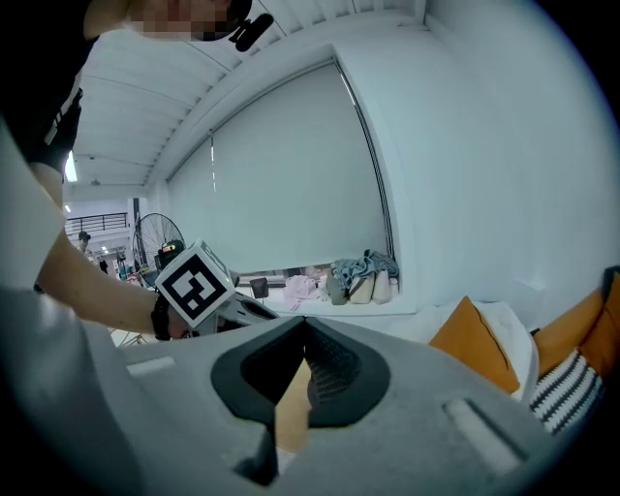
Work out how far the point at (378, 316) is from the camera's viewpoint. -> It's about 90.1 centimeters away.
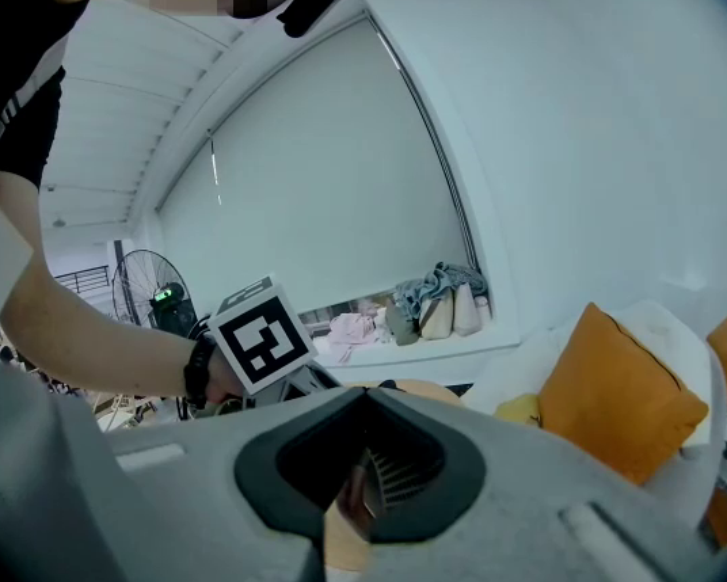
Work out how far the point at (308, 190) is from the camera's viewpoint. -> It's about 119.4 centimeters away.
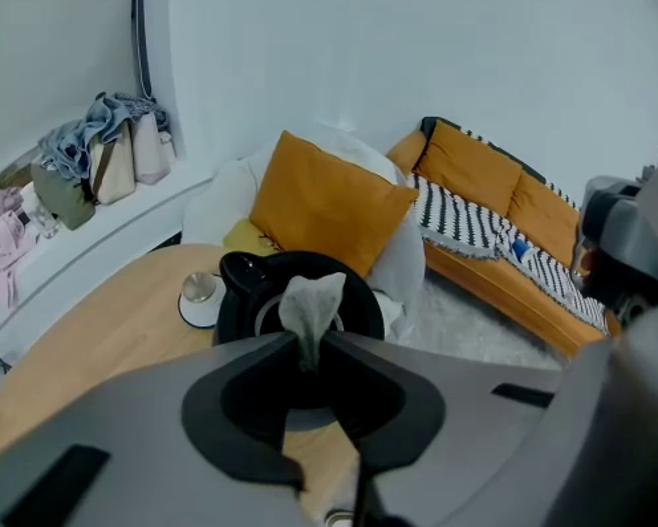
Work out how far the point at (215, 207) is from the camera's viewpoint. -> It's about 68.7 centimeters away.
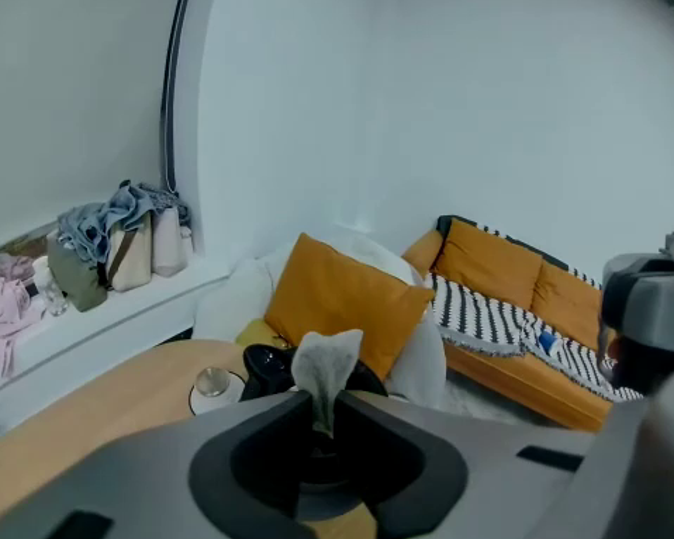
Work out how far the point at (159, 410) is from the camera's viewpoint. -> It's about 21.7 centimeters away.
